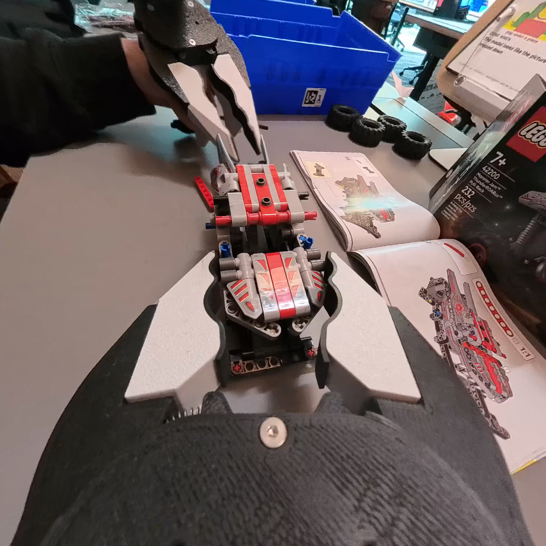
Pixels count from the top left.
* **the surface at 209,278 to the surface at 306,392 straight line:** 0.108 metres.
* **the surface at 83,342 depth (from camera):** 0.154 metres.
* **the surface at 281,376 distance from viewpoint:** 0.161 metres.
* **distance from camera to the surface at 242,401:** 0.149 metres.
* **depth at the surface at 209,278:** 0.105 metres.
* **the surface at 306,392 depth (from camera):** 0.157 metres.
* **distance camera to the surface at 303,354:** 0.152 metres.
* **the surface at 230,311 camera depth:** 0.119 metres.
